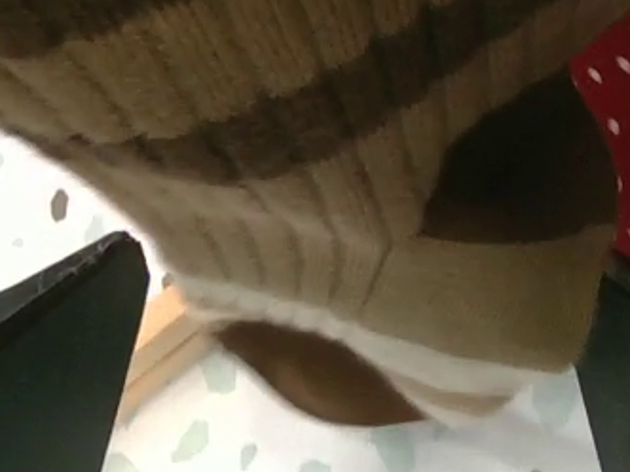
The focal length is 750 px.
Quick one: pixel 14,372 or pixel 183,469, which is farther out from the camera? Pixel 183,469
Quick one: pixel 152,342 or pixel 25,177, which is farther out from the camera? Pixel 25,177
Is pixel 545,410 less than 300 millimetres from the camera? Return a boolean. True
From this vantage point, how far off is pixel 515,446? 233 millimetres
Depth of pixel 230,448 from the viewer? 261 millimetres
